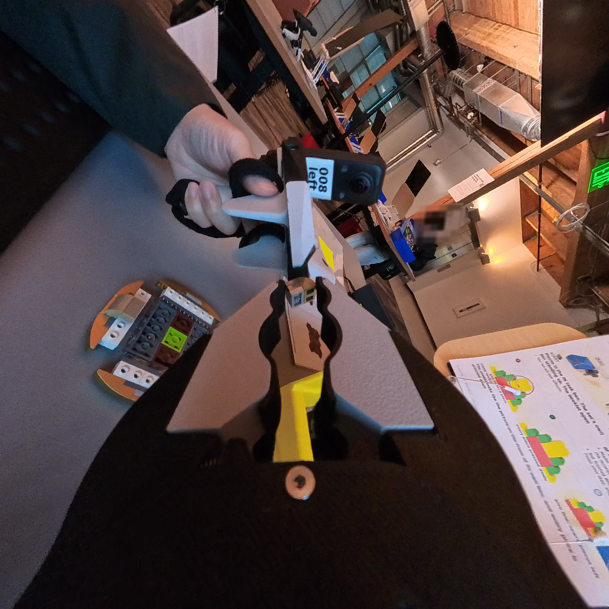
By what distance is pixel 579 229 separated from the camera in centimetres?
370.8

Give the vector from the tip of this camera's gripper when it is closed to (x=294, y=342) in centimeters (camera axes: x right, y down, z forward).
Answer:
(-1.2, 6.5, 19.4)

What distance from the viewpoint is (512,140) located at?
4.918 m

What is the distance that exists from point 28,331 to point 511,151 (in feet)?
22.730

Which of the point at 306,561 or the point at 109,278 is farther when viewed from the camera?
the point at 109,278

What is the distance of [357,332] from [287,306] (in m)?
0.283

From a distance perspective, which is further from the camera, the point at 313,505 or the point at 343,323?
the point at 343,323

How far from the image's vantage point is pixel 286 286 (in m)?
0.143

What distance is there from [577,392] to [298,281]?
0.479 metres

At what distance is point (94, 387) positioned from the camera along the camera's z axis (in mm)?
155

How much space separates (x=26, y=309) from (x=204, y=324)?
0.359 ft

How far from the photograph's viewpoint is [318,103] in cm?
145.5

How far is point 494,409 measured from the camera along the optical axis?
38.6cm

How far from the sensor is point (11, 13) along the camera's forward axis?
17.3 centimetres

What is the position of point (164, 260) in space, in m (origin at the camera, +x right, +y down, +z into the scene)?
(-0.129, -0.040, 0.235)

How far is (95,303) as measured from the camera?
17.5 centimetres

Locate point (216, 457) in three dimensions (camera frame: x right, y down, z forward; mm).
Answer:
(-22, 37, 63)

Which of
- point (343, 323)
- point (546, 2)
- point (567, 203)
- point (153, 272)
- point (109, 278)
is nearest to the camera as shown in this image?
point (343, 323)

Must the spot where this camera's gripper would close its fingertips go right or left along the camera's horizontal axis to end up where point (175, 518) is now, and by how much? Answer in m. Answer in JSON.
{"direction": "left", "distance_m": 0.021}

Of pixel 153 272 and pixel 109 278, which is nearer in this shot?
pixel 109 278

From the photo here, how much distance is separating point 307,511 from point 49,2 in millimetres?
321

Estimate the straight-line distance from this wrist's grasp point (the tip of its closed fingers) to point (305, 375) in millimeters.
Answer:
213

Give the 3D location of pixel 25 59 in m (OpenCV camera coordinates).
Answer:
(-0.206, -0.181, 0.189)

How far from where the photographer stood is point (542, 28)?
200.5 cm

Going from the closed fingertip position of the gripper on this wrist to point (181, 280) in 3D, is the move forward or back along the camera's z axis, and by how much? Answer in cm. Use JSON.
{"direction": "forward", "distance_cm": 9.0}

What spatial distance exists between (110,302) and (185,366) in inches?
5.26

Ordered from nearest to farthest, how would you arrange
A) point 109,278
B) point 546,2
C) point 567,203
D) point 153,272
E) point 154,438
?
point 154,438 → point 109,278 → point 153,272 → point 546,2 → point 567,203
